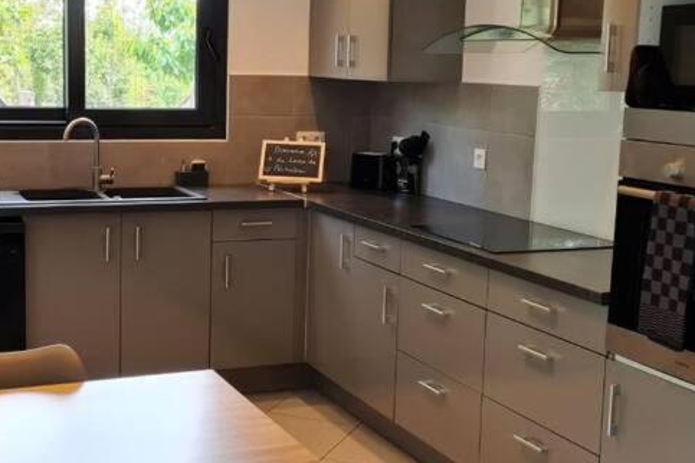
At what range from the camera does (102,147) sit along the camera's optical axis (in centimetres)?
484

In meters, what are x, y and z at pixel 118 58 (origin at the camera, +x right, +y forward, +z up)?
(-1.10, 4.90, 0.83)

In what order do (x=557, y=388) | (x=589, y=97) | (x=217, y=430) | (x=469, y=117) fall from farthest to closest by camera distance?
(x=469, y=117) → (x=589, y=97) → (x=557, y=388) → (x=217, y=430)

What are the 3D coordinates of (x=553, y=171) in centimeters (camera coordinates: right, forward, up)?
(79, 408, 23)

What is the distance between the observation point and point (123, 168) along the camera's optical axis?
4903mm

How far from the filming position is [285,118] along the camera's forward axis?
5254 mm

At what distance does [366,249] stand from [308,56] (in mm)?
1416

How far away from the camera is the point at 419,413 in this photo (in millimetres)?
3914

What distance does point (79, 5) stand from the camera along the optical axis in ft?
15.6

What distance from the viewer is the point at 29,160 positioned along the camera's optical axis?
469 cm

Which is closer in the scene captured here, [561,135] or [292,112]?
[561,135]

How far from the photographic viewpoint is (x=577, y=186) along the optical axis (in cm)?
394

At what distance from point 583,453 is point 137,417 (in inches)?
57.1

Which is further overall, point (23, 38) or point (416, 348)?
point (23, 38)

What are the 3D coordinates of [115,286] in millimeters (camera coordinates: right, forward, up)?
(-993, 4368, -237)

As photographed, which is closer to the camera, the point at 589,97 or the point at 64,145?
the point at 589,97

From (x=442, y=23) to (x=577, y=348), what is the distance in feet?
6.70

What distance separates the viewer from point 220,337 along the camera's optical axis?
4.61 metres

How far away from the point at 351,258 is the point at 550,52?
3.79 ft

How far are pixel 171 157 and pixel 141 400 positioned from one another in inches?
112

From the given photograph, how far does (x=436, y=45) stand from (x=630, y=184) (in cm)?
123

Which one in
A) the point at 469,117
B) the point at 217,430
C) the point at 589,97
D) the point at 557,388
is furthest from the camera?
the point at 469,117

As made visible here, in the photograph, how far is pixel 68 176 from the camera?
478cm
